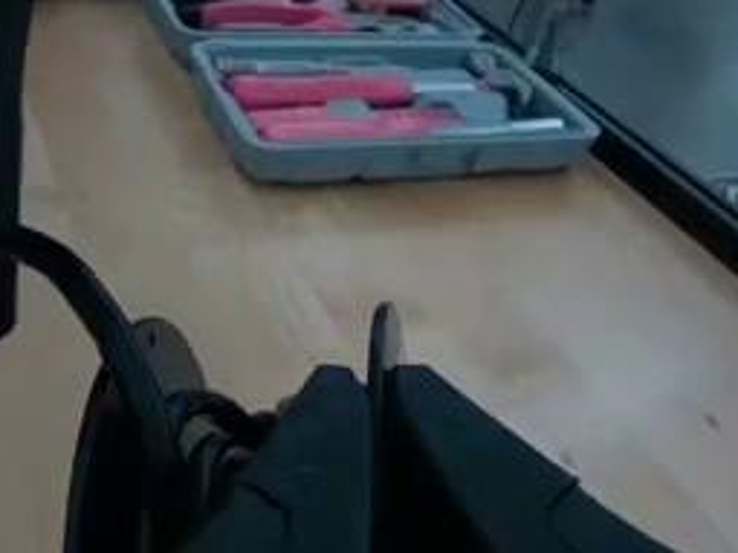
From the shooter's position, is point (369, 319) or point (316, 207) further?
point (316, 207)

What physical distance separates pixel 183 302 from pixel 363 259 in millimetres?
88

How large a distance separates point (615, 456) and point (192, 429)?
25.9 cm

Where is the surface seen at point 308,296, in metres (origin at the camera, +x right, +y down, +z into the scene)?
(-0.026, 0.008, 0.391)

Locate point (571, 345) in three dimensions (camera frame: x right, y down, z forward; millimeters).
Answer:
(82, 28, 400)

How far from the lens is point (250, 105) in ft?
1.567

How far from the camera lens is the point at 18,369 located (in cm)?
32.2

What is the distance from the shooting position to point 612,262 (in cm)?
46.0

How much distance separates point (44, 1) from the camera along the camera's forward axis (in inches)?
22.85

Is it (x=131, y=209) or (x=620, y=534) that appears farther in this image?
(x=131, y=209)

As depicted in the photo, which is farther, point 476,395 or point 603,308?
point 603,308

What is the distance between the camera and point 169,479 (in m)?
0.114

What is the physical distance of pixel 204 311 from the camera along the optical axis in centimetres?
37.0

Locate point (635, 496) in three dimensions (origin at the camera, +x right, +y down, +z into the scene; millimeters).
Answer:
(91, 76, 337)

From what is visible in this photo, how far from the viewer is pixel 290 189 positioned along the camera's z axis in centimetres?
45.7

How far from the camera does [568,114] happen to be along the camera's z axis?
0.525 m

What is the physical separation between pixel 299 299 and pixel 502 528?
321 millimetres

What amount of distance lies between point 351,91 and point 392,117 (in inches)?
1.24

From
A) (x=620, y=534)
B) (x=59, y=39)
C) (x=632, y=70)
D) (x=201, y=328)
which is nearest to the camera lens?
(x=620, y=534)

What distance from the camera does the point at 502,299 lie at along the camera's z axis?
0.417 meters

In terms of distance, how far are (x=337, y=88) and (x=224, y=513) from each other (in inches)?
18.11

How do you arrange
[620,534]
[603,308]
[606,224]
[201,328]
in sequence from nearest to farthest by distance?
1. [620,534]
2. [201,328]
3. [603,308]
4. [606,224]
